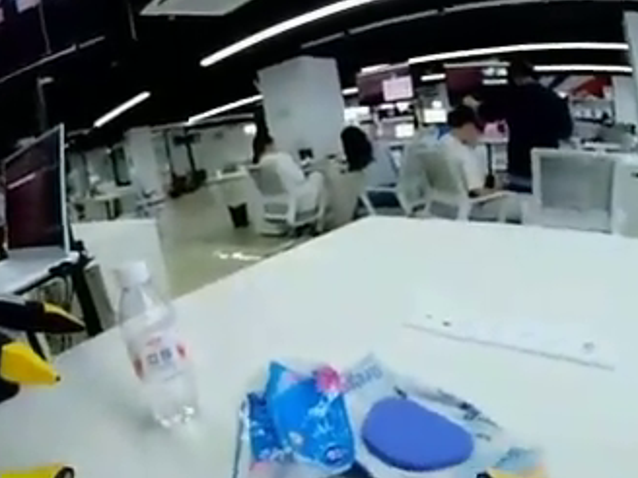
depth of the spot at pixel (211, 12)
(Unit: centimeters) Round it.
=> 338
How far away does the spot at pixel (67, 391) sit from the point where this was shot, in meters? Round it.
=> 0.47
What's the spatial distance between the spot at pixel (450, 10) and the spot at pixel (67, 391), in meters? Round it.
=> 5.62
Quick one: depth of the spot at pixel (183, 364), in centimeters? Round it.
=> 38
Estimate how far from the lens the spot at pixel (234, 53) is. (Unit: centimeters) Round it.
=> 522
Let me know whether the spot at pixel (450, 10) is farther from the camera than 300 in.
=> Nope
